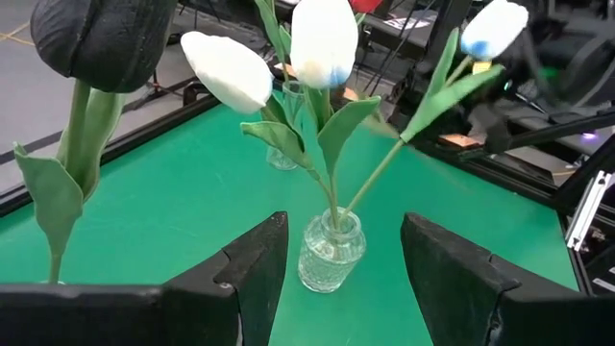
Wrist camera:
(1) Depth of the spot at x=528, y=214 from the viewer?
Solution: Around 60.0 centimetres.
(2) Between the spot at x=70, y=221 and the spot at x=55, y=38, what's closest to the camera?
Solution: The spot at x=55, y=38.
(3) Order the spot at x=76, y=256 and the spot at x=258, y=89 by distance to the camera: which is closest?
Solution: The spot at x=258, y=89.
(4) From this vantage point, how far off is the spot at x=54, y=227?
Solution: Around 13.7 centimetres.
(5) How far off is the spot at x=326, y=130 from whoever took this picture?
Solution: Around 19.1 centimetres.
